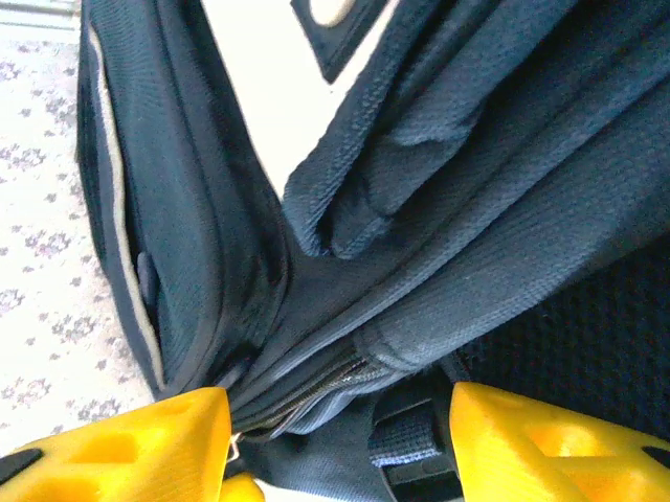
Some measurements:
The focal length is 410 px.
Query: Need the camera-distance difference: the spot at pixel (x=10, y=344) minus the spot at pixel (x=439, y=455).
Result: About 15.7 inches
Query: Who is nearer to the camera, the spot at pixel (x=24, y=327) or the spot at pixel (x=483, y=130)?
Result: The spot at pixel (x=483, y=130)
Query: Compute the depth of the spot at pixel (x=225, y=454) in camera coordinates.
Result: About 3.6 inches
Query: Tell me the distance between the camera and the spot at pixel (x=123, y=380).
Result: About 21.9 inches
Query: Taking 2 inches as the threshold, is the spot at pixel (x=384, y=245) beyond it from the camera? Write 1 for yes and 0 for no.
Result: 1
